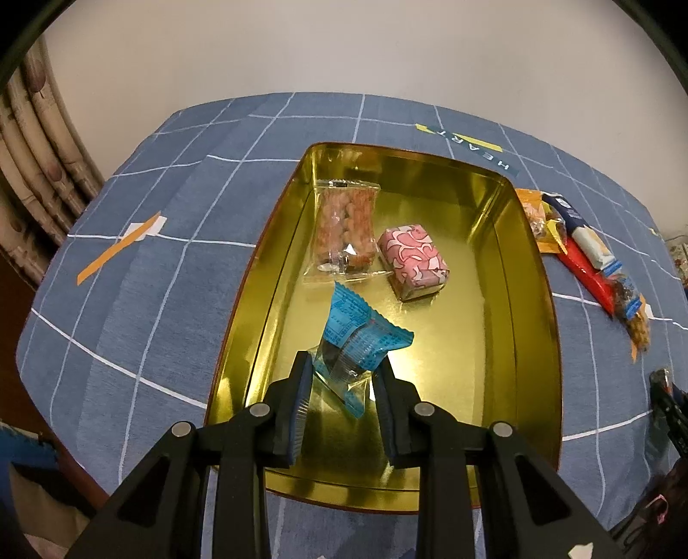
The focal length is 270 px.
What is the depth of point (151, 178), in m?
0.269
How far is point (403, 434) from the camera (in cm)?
7.0
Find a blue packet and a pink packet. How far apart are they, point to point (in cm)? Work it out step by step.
Blue packet: at (359, 339), depth ≈ 10.8 cm
Pink packet: at (415, 255), depth ≈ 16.8 cm
Offset in the image plane ≈ 5.9 cm
Depth offset = 16.8 − 10.8 = 6.0 cm
Straight-line distance = √(offset in the image plane² + depth offset²) = √(5.9² + 6.0²) = 8.4 cm
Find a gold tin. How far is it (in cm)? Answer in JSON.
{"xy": [533, 326], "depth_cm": 14.0}
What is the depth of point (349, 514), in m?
0.113
